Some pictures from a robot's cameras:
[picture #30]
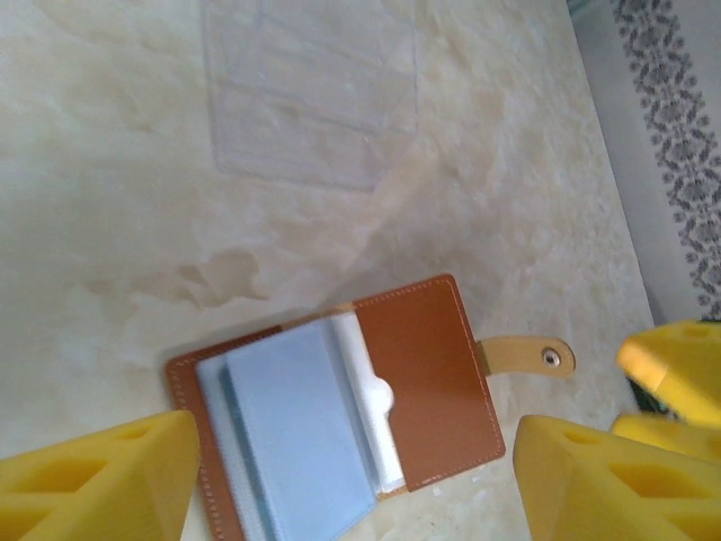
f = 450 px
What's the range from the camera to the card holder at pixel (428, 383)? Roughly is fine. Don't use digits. Twenty-three centimetres.
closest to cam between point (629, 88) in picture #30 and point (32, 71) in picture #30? Point (32, 71) in picture #30.
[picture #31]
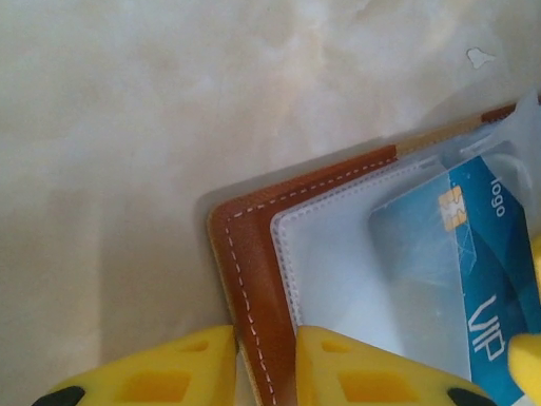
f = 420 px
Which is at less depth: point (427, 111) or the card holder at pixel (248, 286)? The card holder at pixel (248, 286).
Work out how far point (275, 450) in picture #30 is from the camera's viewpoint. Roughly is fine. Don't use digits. Nineteen centimetres.
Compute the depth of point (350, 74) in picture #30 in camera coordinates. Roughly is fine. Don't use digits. Thirty centimetres.
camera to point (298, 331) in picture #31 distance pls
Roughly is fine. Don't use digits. Nine centimetres.
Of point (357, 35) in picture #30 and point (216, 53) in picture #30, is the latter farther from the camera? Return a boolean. False
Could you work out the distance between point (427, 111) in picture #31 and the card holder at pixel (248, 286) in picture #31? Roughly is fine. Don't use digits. Eight centimetres.
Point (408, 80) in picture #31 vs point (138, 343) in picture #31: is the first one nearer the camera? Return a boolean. False
